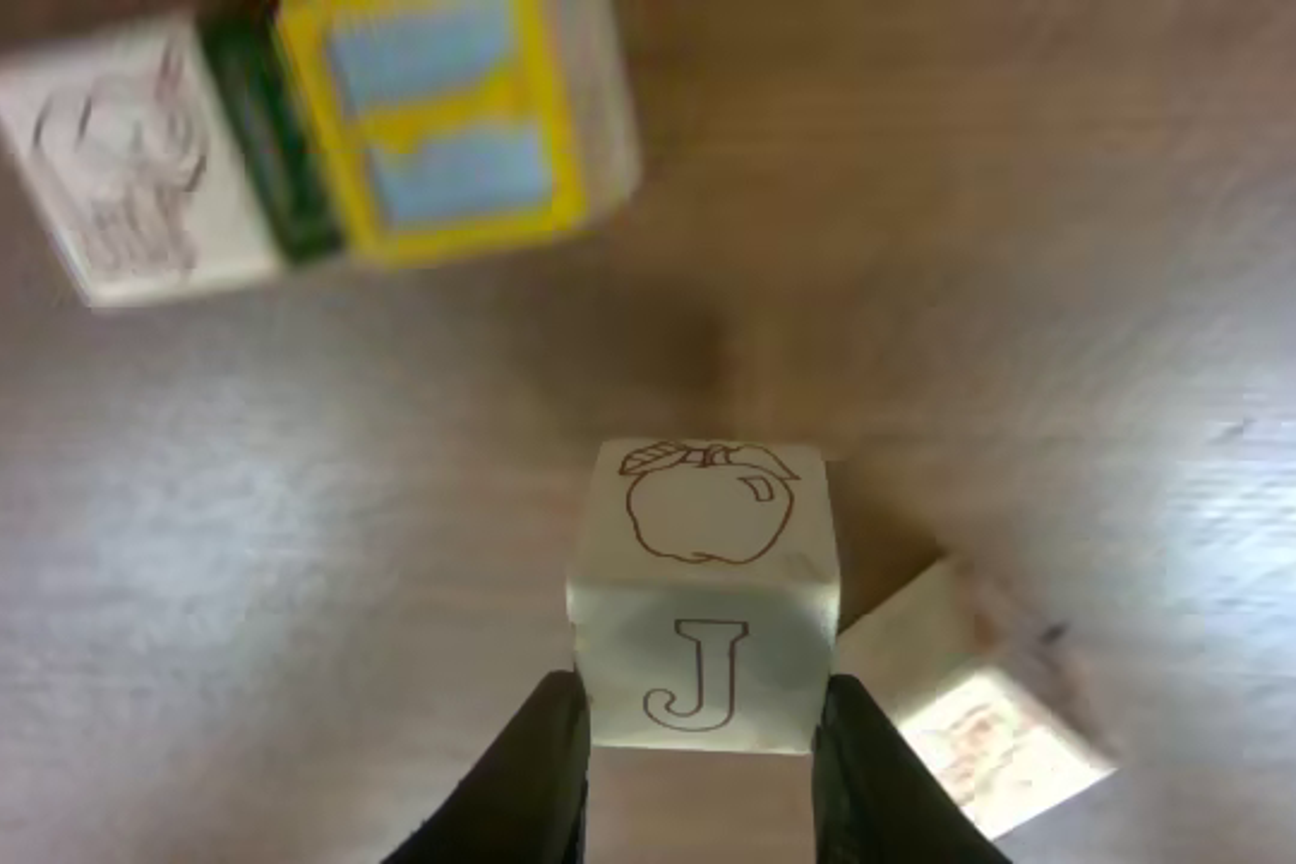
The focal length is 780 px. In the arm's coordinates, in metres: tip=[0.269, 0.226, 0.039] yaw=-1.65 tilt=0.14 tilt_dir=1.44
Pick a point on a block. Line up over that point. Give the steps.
Block: pixel (702, 577)
Going straight down, the gripper lands at: (697, 715)
Gap right in the image ≈ 0.001 m
Gap up in the image ≈ 0.022 m
Image right, in the arm's axes = (cos(yaw), sin(yaw)) = (cos(-1.65), sin(-1.65)) = (-0.079, -0.997)
Image up, in the arm's axes = (-sin(yaw), cos(yaw)) = (0.997, -0.079)
Move = gap right × image right + gap up × image up = 0.001 × (-0.079, -0.997) + 0.022 × (0.997, -0.079) = (0.022, -0.003) m
New position = tip + move = (0.269, 0.226) + (0.022, -0.003) = (0.291, 0.223) m
Distance to move = √(0.022² + (-0.003)²) = 0.022 m
Lined up to begin with (within 0.02 m)? 0.022 ≥ 0.02, so no
